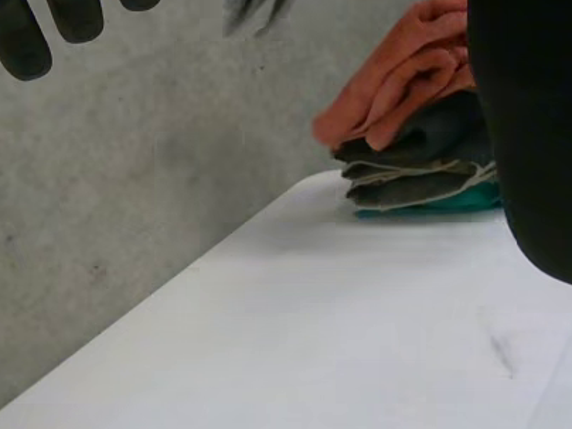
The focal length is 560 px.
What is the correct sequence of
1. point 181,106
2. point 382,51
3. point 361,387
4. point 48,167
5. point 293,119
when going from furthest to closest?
point 293,119 > point 181,106 > point 48,167 > point 382,51 > point 361,387

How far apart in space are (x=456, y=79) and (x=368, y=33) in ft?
2.23

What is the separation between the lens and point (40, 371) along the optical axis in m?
0.66

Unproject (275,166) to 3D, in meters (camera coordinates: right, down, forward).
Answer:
(-0.020, -0.084, 0.967)

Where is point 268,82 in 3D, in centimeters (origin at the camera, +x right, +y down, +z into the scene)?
(-3.2, -23.0, 96.5)

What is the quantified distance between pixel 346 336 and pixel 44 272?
39.8 cm

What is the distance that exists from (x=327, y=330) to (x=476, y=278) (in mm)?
138

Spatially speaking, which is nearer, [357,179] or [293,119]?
[357,179]

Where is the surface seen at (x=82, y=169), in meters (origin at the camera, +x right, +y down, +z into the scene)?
(-0.268, -0.060, 0.714)

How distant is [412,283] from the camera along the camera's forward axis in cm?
53.1

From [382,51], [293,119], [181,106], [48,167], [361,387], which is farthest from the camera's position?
[293,119]

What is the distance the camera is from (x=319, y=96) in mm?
1059

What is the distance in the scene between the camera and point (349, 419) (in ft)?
1.30

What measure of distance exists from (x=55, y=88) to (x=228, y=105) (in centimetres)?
29.0

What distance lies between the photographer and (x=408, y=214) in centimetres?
67.4

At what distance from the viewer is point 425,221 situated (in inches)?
25.26

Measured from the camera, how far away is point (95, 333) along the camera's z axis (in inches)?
28.19

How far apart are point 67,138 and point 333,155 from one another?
34.2 cm

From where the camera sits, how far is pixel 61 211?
0.69m

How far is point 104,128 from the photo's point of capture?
73.8 cm

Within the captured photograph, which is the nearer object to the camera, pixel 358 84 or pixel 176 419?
pixel 176 419

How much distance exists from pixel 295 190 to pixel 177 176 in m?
0.23

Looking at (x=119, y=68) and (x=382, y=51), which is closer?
(x=382, y=51)
